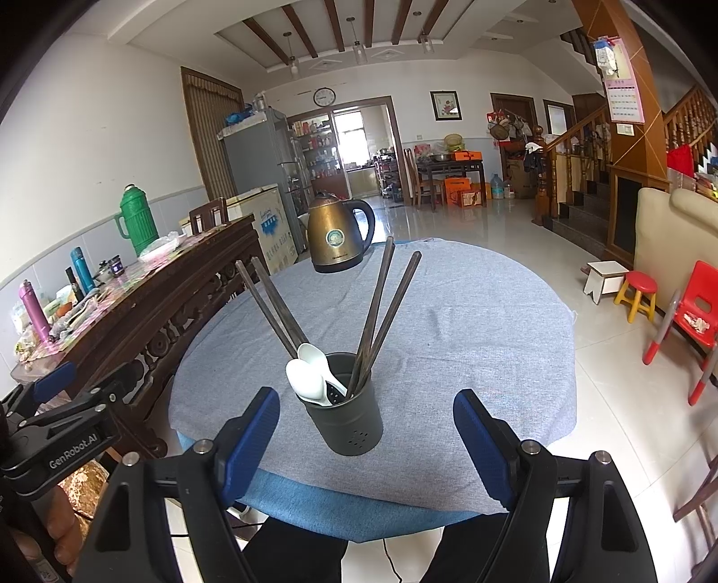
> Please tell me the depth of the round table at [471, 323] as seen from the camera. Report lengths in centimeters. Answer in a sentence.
From the viewpoint of this photo, the round table at [471, 323] is 46.8 centimeters away.
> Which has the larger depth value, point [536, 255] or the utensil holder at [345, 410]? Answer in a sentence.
Measured from the camera, the farther of point [536, 255] and the utensil holder at [345, 410] is point [536, 255].
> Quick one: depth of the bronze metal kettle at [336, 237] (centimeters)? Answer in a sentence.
The camera sees the bronze metal kettle at [336, 237] at a depth of 75.1 centimeters.
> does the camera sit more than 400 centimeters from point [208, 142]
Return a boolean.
False
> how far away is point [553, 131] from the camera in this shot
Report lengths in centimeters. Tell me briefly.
The distance between the lens and point [553, 131] is 348.9 centimeters.
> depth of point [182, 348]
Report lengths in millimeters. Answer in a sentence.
Seen from the camera, point [182, 348] lies at a depth of 594 millimeters.
